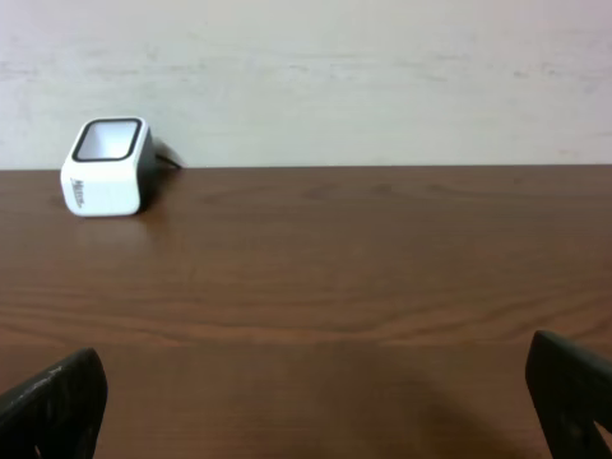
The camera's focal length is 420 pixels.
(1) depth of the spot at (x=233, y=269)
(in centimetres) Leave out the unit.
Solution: 40.1
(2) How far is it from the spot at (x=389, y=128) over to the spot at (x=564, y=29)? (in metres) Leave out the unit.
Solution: 0.242
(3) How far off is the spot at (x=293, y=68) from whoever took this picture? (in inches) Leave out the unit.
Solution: 21.3
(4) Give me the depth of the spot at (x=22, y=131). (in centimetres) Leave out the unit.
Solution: 59.1
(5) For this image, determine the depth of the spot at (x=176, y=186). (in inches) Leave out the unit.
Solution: 22.2
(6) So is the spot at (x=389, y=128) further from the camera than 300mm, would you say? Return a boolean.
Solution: True
